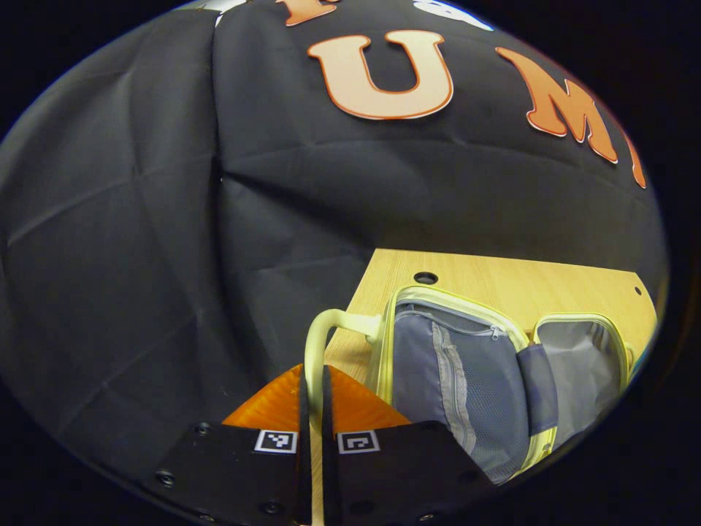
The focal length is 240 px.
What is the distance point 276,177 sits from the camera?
22.87 inches

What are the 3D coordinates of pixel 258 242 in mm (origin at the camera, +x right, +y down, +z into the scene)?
(-278, -74, 672)

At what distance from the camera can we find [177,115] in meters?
0.35

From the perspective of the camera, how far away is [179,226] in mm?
476

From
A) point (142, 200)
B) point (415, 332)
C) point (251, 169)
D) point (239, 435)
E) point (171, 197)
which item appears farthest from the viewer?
point (251, 169)

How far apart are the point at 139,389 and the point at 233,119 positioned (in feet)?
2.86

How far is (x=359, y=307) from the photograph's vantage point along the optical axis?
1.497 feet

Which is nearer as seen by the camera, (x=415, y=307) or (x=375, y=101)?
(x=415, y=307)

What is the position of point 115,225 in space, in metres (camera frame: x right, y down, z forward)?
(-0.481, -0.097, 0.295)

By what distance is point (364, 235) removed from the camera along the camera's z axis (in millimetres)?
673

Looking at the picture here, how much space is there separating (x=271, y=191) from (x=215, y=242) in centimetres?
24.2

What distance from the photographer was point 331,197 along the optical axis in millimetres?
611

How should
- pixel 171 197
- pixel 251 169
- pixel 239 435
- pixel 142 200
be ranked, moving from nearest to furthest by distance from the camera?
1. pixel 239 435
2. pixel 142 200
3. pixel 171 197
4. pixel 251 169

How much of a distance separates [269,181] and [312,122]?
223mm

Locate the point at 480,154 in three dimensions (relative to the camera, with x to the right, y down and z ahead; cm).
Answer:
(31.2, -28.0, 42.6)

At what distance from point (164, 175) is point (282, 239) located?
1.331ft

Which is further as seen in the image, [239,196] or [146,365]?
[239,196]

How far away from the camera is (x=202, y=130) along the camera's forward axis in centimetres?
45.0

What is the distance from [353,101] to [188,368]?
0.94m

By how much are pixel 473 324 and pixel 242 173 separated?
26.70 inches

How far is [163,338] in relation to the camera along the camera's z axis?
0.43 m

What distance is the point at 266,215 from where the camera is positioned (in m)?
0.65
